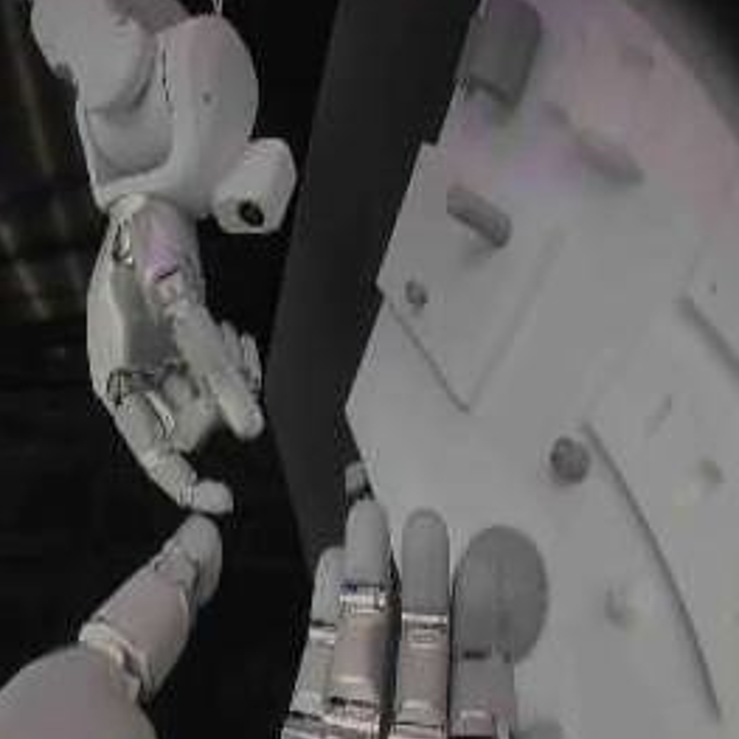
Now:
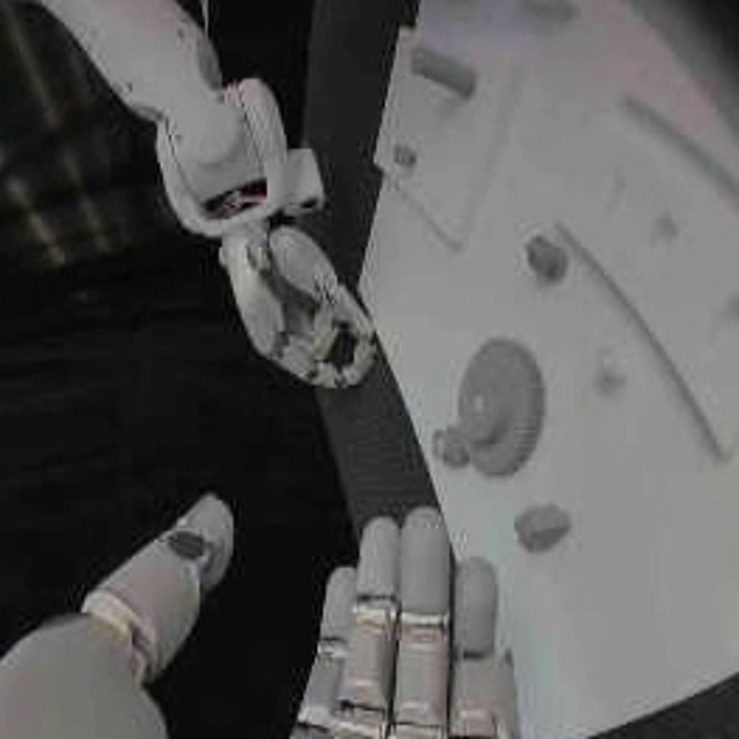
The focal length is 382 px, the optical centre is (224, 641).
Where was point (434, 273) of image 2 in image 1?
[436, 427]
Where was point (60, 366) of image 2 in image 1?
[32, 424]
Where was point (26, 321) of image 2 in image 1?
[2, 371]
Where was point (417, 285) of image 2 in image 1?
[416, 432]
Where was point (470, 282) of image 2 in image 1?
[478, 451]
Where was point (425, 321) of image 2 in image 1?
[423, 475]
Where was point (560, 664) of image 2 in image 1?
out of view
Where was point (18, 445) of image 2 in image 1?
out of view
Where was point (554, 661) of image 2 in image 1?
out of view
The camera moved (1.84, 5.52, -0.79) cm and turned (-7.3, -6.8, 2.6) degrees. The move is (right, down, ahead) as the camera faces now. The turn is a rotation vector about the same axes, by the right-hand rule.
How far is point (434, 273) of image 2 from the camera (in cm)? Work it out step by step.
In image 1: (436, 427)
Lens distortion: too large to triangulate
Depth by eye ≈ 20.0 cm
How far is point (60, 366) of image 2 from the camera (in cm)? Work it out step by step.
In image 1: (32, 424)
Lens distortion: too large to triangulate
Depth by eye ≈ 119.4 cm
